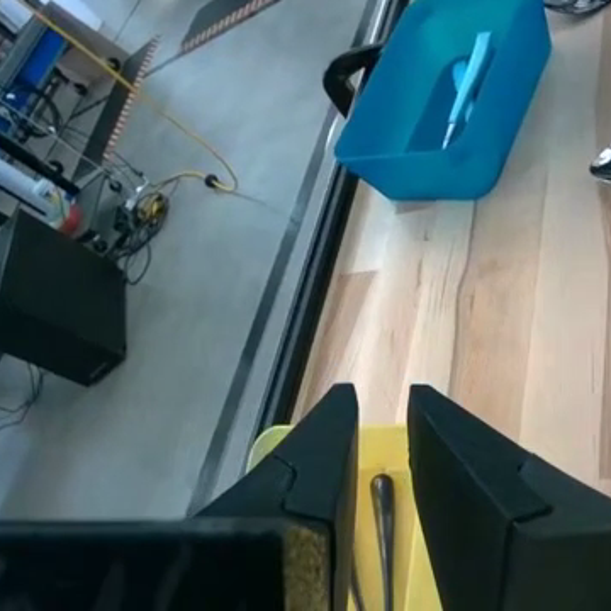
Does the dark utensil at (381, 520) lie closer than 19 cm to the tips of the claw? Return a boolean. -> False
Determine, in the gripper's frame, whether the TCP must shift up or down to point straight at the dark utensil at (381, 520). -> Down
